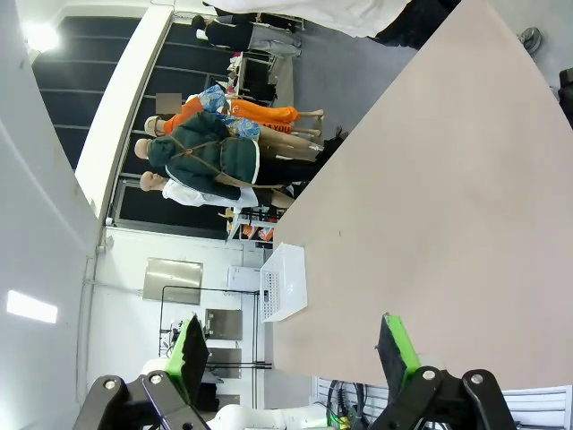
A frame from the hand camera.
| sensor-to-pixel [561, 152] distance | 0.3 metres. |
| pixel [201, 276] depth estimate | 4.3 metres. |
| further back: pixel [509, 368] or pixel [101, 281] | Pixel [101, 281]. |
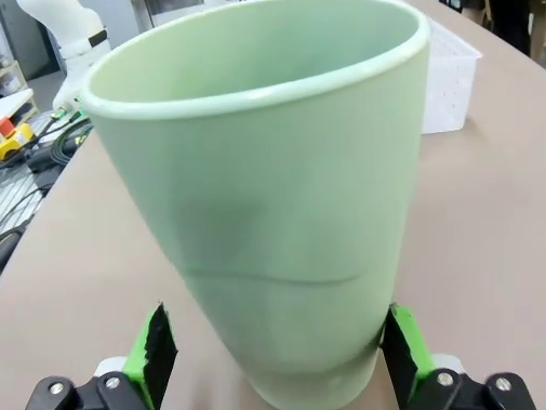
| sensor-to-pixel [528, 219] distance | 0.2 metres. |
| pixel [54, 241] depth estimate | 0.3 metres. |
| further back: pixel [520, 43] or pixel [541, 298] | Pixel [520, 43]. |
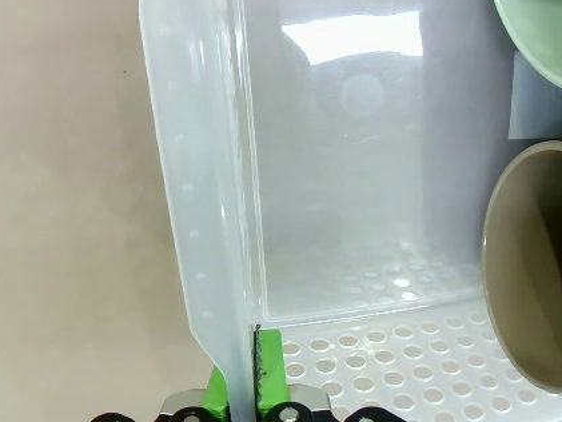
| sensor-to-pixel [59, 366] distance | 0.2 metres. |
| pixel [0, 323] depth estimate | 0.2 metres. |
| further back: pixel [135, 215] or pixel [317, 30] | Pixel [135, 215]. |
